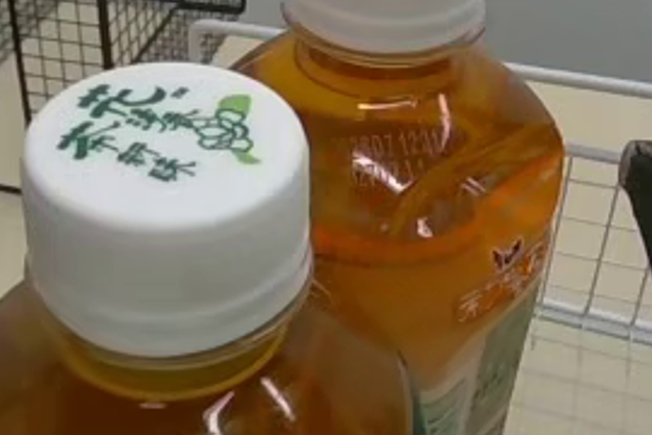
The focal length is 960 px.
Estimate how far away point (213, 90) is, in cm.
10.1
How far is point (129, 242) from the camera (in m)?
0.084
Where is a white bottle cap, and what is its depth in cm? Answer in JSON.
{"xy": [163, 170], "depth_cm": 8.9}
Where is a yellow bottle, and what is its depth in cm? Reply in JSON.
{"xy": [438, 153], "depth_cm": 15.0}
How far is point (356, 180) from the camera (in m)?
0.147
